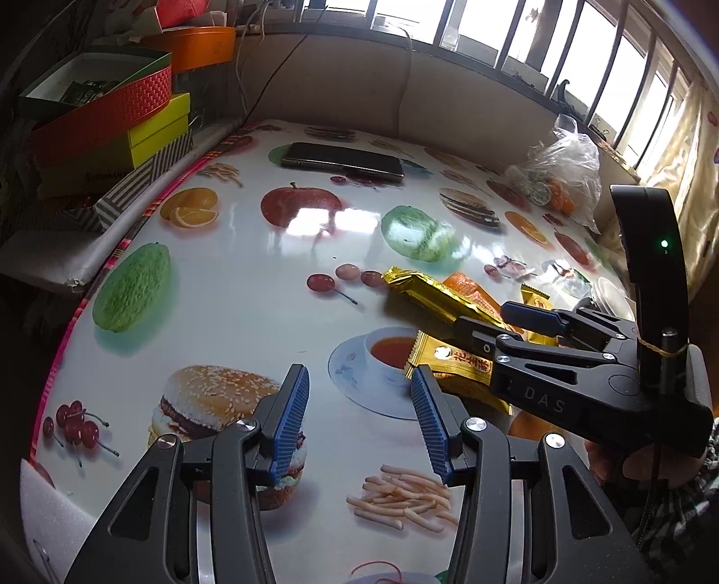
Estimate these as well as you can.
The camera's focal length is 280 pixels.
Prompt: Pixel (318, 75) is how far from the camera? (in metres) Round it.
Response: 0.39 m

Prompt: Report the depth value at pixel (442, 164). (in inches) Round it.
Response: 17 in

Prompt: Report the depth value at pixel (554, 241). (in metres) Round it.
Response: 0.36 m

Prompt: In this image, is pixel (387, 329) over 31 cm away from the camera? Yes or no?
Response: No

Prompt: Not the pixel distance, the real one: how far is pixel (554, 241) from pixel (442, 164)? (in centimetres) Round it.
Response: 23 cm

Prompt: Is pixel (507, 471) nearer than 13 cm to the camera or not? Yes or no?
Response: Yes

